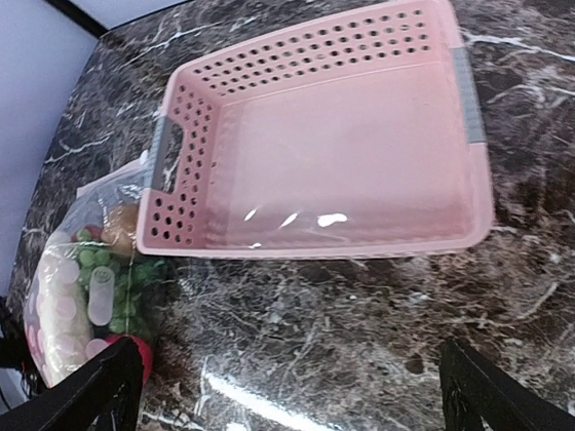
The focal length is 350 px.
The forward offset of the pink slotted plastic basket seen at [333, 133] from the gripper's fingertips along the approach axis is 27 centimeters.
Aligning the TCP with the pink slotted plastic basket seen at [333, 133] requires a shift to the right.
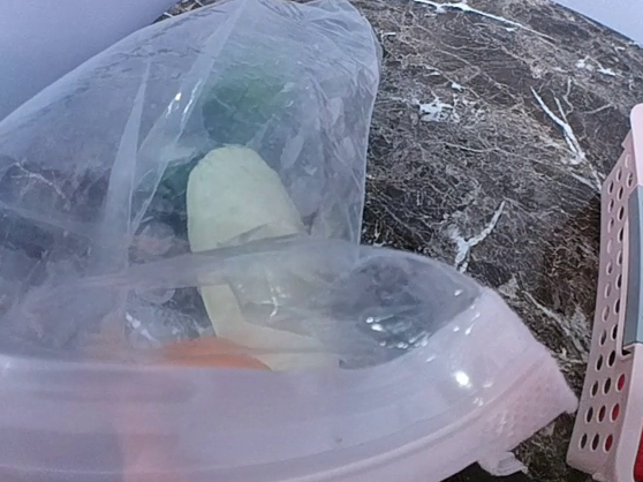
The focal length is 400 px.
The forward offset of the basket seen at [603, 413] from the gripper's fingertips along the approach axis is 3 centimeters.
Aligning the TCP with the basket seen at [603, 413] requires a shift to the right.
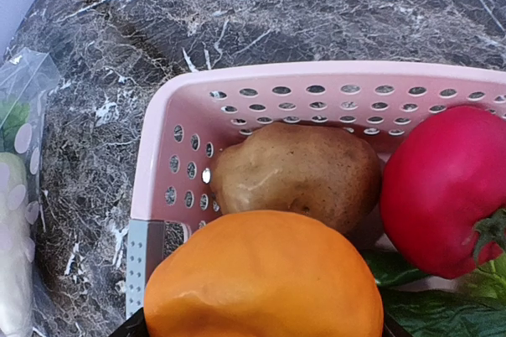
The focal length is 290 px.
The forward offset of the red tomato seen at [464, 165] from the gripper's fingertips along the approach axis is 2 centimeters.
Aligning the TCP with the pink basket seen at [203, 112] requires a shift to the left.
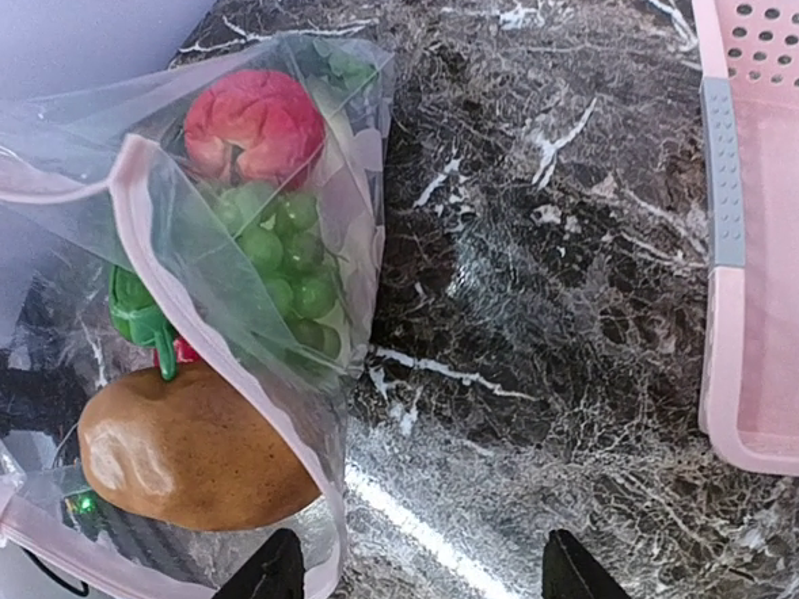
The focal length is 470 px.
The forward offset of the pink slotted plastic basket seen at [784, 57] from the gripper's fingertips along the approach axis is 15 centimeters.
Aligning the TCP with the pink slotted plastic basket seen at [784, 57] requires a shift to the right.
